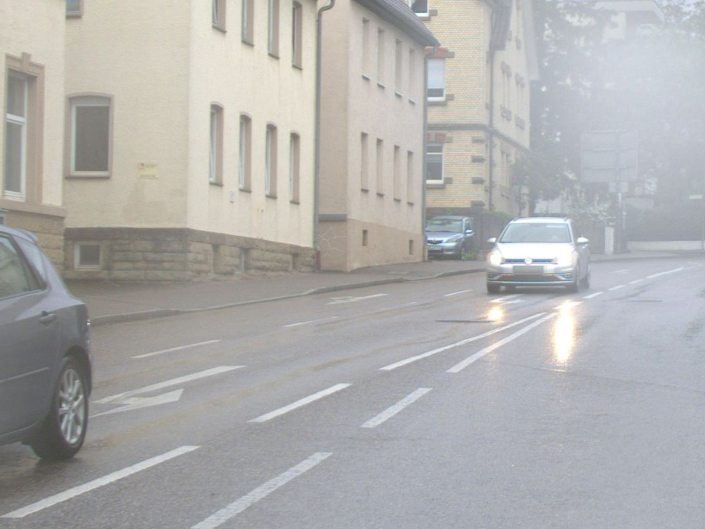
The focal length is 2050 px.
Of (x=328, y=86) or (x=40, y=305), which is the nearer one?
(x=40, y=305)

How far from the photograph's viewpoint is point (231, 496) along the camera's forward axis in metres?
10.7

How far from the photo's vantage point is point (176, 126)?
39.3 meters

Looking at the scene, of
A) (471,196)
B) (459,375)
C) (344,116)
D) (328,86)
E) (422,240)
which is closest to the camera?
(459,375)

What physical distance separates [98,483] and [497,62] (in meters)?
63.8

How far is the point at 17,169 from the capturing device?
1188 inches

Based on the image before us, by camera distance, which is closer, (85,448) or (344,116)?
(85,448)

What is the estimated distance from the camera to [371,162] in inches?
2085

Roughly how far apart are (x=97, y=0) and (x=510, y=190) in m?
37.5

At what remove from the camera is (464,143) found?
74.3 meters

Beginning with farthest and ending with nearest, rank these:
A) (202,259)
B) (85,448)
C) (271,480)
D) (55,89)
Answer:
(202,259) > (55,89) > (85,448) > (271,480)

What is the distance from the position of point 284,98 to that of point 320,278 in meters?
4.00

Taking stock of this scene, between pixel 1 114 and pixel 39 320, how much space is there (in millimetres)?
18407

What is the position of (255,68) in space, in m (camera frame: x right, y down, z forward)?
(-2.01, -4.02, 42.27)

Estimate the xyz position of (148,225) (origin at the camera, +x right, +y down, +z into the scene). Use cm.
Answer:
(-391, -73, 3943)

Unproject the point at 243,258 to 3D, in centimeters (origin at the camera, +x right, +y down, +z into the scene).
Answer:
(-221, -12, 4146)

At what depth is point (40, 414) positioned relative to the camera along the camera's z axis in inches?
449

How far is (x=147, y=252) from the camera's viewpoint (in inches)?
1552

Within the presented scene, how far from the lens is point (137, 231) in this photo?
3939 cm

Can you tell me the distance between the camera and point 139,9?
39.5 metres

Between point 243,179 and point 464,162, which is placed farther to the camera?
point 464,162

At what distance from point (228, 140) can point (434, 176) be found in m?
20.7

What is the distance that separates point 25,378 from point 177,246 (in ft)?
92.2
